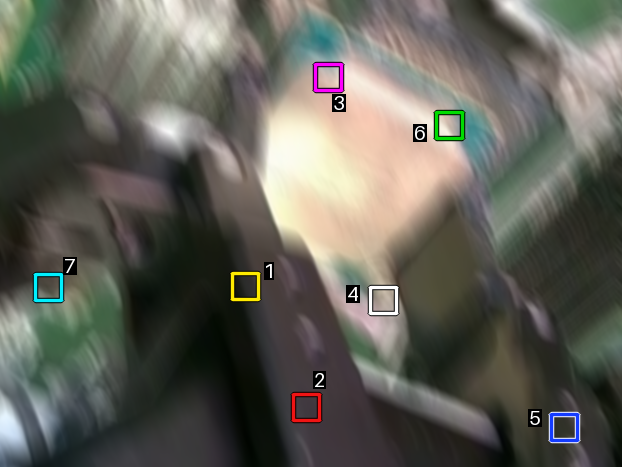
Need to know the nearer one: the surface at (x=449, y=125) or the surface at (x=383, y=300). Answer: Going with the surface at (x=449, y=125).
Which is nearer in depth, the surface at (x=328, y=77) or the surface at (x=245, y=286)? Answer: The surface at (x=245, y=286) is nearer the lens.
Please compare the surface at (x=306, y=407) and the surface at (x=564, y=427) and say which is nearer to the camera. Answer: It's the surface at (x=306, y=407).
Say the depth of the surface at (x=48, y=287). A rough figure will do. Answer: Around 99 mm.
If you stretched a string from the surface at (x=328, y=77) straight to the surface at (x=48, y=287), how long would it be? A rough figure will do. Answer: ~66 mm
